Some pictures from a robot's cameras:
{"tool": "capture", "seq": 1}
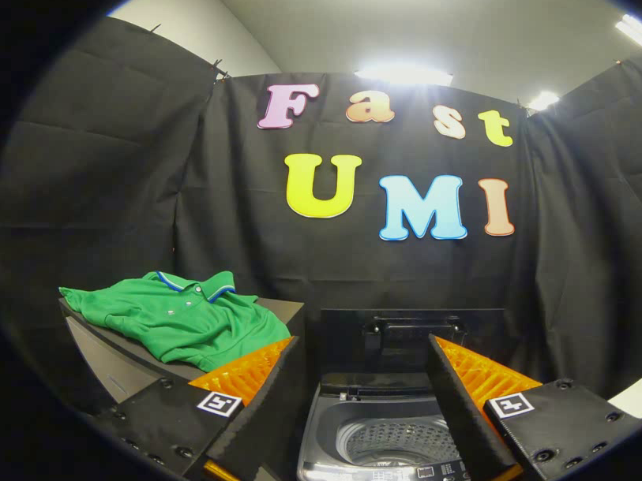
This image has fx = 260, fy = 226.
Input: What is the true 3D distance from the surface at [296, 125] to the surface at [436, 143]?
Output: 25.6 inches
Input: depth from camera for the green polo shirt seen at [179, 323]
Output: 11.4 inches
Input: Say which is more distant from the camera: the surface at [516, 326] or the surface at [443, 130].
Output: The surface at [443, 130]
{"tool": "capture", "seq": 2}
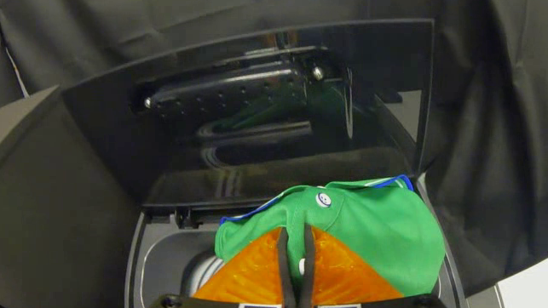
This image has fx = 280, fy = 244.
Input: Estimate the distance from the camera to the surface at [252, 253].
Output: 4.7 inches
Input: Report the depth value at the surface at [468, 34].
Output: 25.5 inches
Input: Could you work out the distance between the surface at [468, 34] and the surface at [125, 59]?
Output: 42.6 inches
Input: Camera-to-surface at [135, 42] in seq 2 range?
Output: 27.1 inches
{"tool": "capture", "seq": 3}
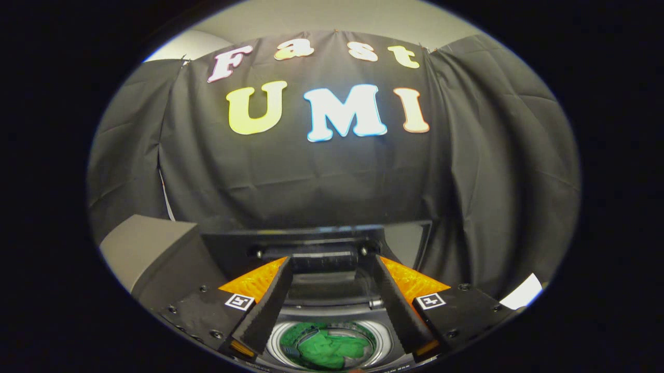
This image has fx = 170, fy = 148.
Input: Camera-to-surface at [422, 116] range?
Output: 28.5 inches
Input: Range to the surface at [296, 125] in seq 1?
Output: 42.9 inches
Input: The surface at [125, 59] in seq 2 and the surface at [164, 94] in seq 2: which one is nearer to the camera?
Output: The surface at [164, 94] in seq 2
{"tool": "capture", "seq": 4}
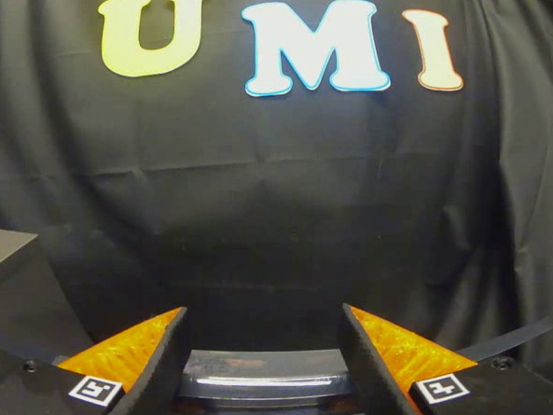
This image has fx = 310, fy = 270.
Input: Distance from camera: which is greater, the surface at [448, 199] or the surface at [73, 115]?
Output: The surface at [448, 199]
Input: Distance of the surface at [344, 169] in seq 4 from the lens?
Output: 29.6 inches
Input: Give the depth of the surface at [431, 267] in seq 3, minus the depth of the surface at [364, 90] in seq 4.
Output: 5.2 inches
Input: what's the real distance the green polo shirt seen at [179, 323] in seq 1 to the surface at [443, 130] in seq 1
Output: 50.6 inches
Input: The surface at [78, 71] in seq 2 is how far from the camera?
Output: 28.0 inches
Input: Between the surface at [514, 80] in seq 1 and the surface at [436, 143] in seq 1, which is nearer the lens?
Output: The surface at [436, 143] in seq 1
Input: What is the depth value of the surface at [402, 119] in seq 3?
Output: 28.5 inches
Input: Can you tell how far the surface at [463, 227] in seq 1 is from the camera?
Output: 37.2 inches
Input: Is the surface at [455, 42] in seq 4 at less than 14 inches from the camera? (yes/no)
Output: No
